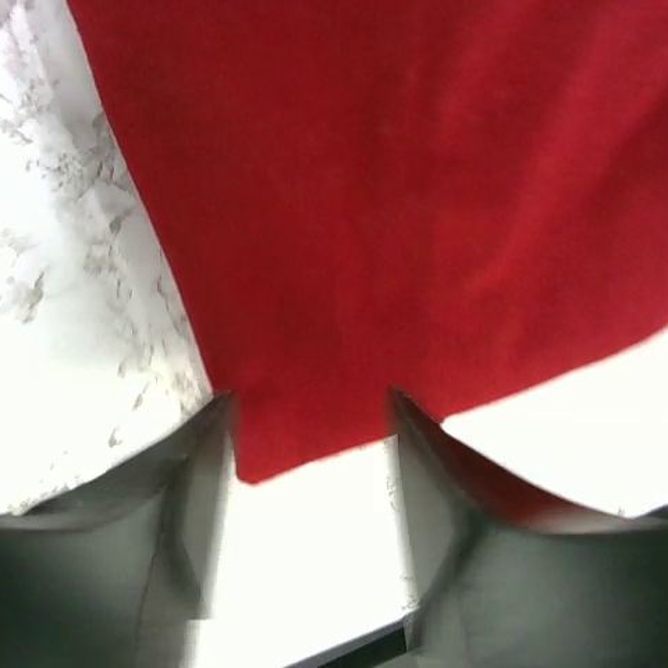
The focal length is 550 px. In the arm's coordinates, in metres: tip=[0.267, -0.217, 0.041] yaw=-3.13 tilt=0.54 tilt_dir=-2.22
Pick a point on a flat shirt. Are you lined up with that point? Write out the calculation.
Flat shirt: at (418, 181)
Where the gripper would land: (289, 376)
Error right in the picture ≈ 0.037 m
Error up in the picture ≈ 0.056 m
Picture right, in the arm's axes = (cos(yaw), sin(yaw)) = (cos(-3.13), sin(-3.13)) = (-1.000, -0.012)
Picture up, in the arm's axes = (-sin(yaw), cos(yaw)) = (0.012, -1.000)
Move = error right × picture right + error up × picture up = 0.037 × (-1.000, -0.012) + 0.056 × (0.012, -1.000) = (-0.036, -0.056) m
Target = tip + move = (0.267, -0.217) + (-0.036, -0.056) = (0.231, -0.273) m
Length of the move = √((-0.036)² + (-0.056)²) = 0.067 m
Lined up (within 0.02 m)? 0.067 ≥ 0.02, so no
